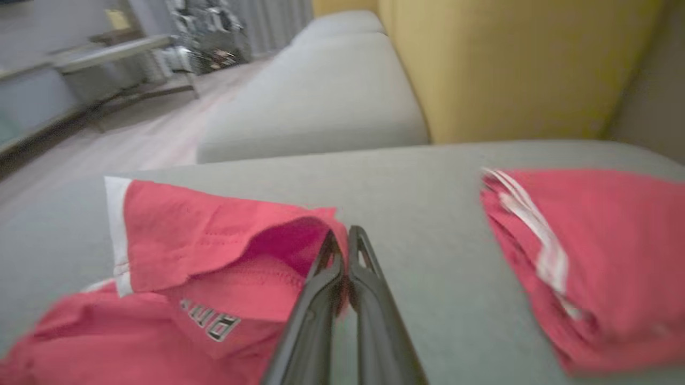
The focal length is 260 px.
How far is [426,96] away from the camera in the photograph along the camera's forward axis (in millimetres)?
616

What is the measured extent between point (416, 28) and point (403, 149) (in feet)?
1.746

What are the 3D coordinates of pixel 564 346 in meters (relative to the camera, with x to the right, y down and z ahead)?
(0.139, 0.083, 0.159)

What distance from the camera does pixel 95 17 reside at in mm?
2346

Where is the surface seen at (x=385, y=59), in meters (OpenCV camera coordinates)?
(0.145, -0.528, 0.891)

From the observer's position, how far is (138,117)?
6.519ft

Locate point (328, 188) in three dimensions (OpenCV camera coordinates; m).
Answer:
(-0.018, -0.032, 0.326)

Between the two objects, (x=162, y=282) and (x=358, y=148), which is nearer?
(x=162, y=282)

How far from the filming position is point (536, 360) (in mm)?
166

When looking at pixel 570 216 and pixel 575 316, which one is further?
pixel 570 216

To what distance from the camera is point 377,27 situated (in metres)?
1.540

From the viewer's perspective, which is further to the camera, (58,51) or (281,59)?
(58,51)

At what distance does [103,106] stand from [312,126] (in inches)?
115.05

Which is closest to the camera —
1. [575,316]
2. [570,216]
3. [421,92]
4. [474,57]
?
[575,316]

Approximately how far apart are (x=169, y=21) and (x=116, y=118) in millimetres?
2017

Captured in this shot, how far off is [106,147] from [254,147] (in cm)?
168.4

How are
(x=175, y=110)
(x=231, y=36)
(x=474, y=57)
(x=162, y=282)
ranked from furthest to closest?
(x=231, y=36)
(x=175, y=110)
(x=474, y=57)
(x=162, y=282)

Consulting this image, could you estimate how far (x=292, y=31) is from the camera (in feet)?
10.602

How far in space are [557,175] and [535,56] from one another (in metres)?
0.266

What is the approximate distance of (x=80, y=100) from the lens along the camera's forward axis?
1961 mm

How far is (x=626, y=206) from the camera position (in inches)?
8.23

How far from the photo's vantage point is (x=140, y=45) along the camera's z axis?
1.725 meters

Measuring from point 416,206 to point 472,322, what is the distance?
0.417 feet
